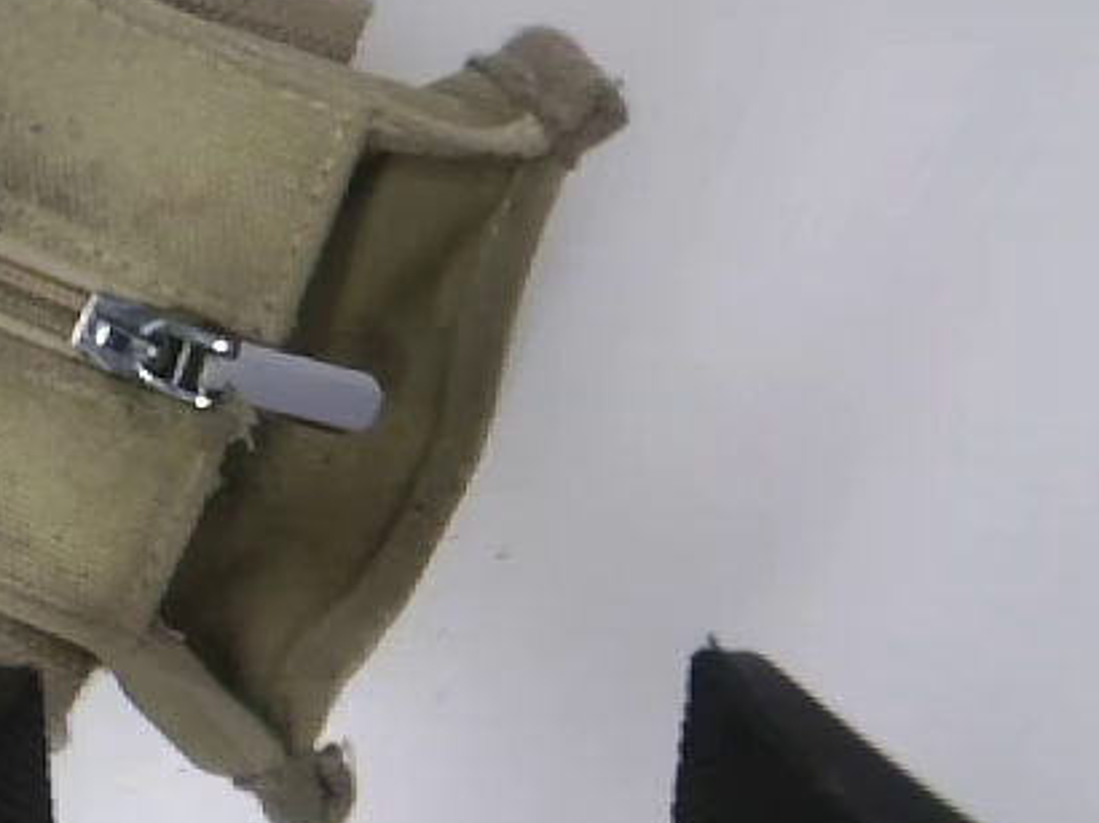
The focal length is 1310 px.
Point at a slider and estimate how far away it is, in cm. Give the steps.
Position in the image: (156, 347)
Endpoints: (73, 327), (376, 419)
Size in pixels = √((376 − 73)² + (419 − 327)²) = 317 px
Physical size ≈ 4.4 cm
Distance from the camera = focal length × physical size / size in pixels = 1310 × 4.4 / 317 = 18.2 cm
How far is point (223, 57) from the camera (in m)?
0.183
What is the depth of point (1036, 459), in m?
0.340
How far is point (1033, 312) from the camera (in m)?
0.340
